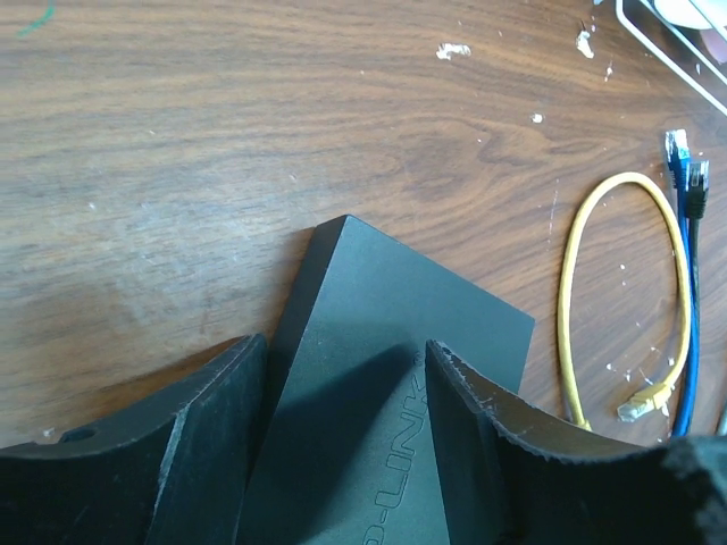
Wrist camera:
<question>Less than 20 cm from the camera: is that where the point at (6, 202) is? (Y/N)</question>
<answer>Y</answer>
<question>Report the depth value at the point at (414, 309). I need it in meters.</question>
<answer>0.155 m</answer>
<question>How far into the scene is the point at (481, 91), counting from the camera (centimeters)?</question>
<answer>22.2 cm</answer>
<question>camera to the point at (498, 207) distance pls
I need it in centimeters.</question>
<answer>22.6 cm</answer>
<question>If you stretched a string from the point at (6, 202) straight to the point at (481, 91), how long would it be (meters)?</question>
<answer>0.200 m</answer>
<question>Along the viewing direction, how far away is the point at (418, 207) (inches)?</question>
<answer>7.7 in</answer>
